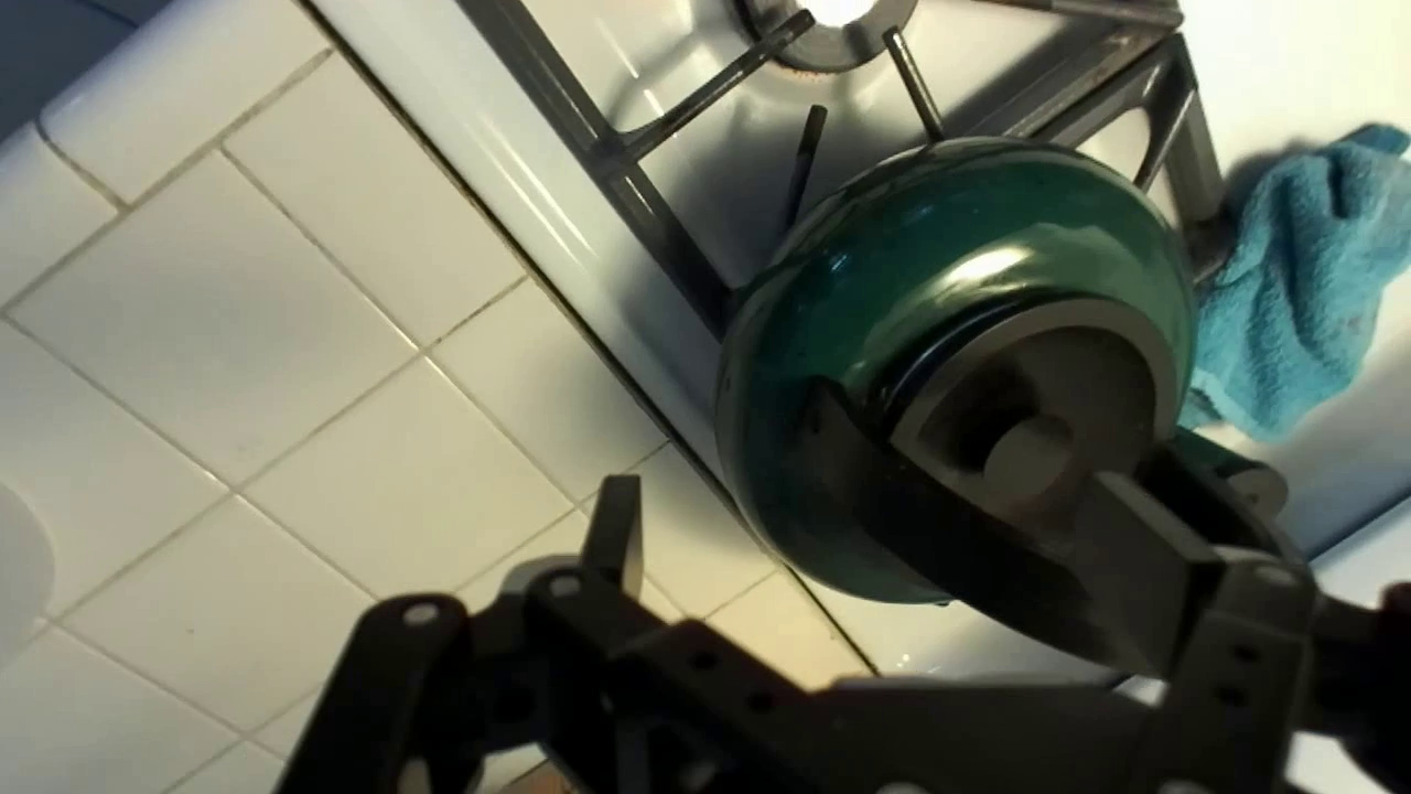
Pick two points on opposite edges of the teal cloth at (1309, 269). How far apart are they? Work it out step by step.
Actual span: about 16.7 cm
Edge pixels: (1237, 427), (1376, 125)
Apparent span = sqrt((1376 - 1237)^2 + (427 - 125)^2) = 332 px
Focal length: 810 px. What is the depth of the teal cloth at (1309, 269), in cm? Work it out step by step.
Distance = focal length * actual span / apparent span = 810 * 16.7 / 332 = 40.7 cm
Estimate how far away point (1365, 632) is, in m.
0.111
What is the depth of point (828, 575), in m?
0.343
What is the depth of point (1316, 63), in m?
0.395
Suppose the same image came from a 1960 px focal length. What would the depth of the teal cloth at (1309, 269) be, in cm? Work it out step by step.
Distance = focal length * actual span / apparent span = 1960 * 16.7 / 332 = 98.6 cm
